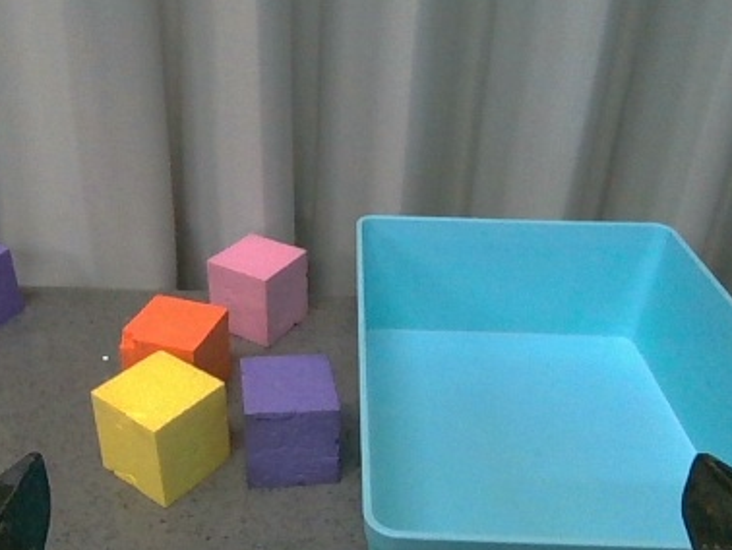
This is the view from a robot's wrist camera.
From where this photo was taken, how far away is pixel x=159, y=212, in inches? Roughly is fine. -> ~27 inches
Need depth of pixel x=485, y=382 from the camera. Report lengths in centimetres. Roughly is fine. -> ~59 centimetres
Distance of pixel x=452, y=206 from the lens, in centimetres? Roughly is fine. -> ~73 centimetres
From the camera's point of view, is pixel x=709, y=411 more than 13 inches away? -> Yep
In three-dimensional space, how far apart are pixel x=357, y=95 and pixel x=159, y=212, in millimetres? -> ~201 millimetres
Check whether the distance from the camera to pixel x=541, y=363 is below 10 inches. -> Nope
